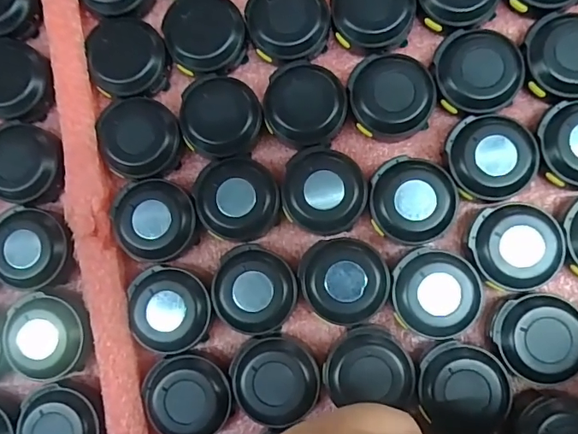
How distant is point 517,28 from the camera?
6.83 inches

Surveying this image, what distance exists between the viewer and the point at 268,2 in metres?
0.170

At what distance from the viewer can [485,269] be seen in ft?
0.527

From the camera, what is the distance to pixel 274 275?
165mm

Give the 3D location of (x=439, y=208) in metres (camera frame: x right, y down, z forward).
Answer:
(0.051, -0.003, 0.162)

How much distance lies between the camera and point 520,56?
0.166 metres

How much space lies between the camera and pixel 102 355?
163 millimetres

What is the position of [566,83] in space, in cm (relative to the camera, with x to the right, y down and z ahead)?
(9.4, -4.5, 16.2)

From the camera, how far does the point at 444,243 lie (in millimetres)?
171

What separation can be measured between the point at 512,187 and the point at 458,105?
3.4 cm

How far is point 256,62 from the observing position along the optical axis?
0.597ft

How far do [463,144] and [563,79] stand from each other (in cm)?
3.9

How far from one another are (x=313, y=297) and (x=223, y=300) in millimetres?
31

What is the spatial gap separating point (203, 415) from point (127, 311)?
4.4cm

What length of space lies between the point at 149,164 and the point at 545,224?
13.6cm

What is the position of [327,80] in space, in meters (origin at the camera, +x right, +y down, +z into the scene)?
(0.013, -0.048, 0.168)

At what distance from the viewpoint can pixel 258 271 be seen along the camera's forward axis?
0.165 meters

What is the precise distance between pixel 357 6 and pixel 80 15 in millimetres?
101
